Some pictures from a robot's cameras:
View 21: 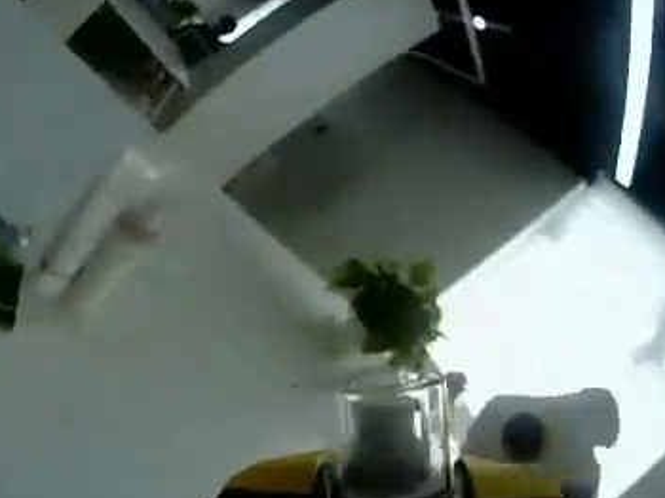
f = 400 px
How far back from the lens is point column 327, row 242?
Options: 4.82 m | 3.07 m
3.07 m
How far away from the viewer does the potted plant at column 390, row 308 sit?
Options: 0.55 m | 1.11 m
1.11 m
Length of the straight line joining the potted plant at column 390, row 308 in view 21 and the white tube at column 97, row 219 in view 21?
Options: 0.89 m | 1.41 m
0.89 m
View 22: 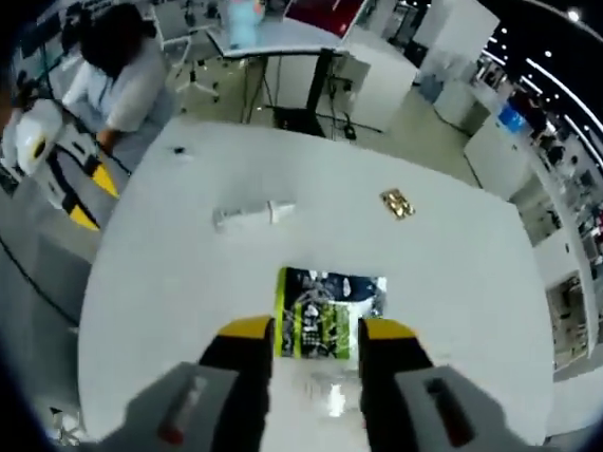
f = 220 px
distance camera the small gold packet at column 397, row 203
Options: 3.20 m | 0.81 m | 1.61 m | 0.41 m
0.41 m
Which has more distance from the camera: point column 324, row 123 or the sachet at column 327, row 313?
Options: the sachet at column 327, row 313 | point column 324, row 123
point column 324, row 123
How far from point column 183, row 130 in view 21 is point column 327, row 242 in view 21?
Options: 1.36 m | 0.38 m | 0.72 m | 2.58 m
1.36 m
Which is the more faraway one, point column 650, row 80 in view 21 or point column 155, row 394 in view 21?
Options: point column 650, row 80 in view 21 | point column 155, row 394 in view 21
point column 650, row 80 in view 21
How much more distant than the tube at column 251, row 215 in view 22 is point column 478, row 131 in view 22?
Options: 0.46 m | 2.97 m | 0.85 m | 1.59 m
1.59 m
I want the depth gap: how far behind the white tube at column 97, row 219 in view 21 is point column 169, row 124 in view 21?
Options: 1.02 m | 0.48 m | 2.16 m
2.16 m
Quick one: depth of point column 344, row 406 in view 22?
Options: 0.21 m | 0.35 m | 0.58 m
0.21 m
